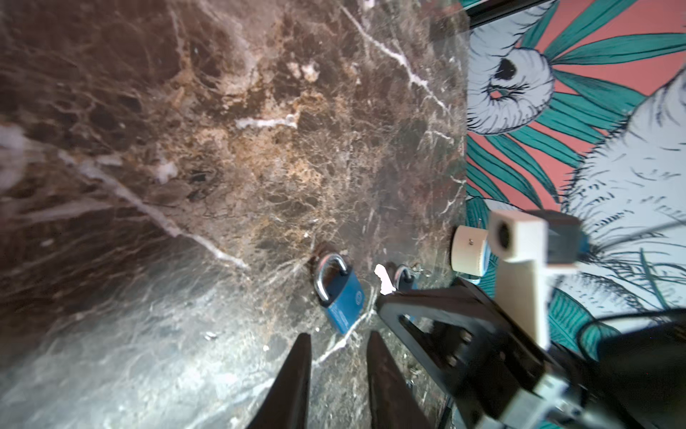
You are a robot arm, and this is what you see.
Q1. Suppose a check flags an error unless the tape roll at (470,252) sits right of the gripper from the camera's view. Would the check pass?
A1. Yes

Q2. Suppose you trimmed away the right half of the picture. Would most of the tape roll remain?
A2. No

